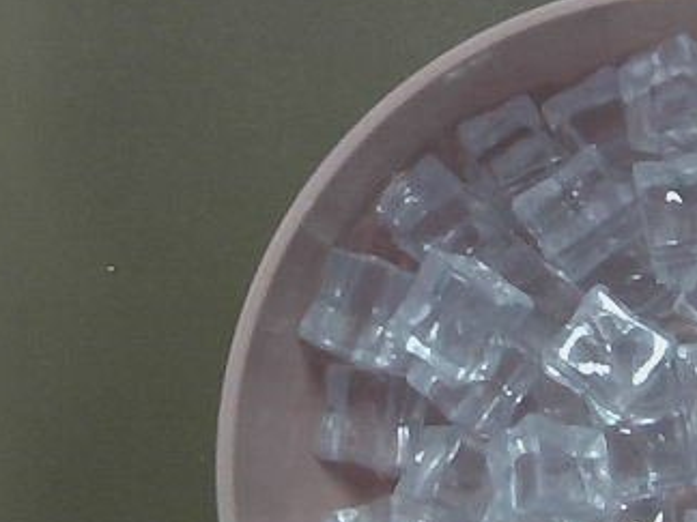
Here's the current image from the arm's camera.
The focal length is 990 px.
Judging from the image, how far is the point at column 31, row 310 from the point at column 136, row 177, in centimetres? 5.2 centimetres
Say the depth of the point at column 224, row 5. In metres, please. 0.307 metres
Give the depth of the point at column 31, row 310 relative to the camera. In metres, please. 0.314 metres
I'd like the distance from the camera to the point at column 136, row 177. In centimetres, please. 31.0 centimetres
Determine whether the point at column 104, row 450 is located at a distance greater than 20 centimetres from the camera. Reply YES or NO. YES
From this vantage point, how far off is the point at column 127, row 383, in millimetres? 310 millimetres
